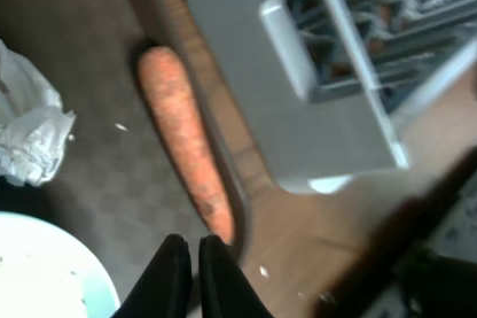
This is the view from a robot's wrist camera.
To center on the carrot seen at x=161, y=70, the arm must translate left.
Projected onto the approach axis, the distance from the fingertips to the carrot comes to 130mm.
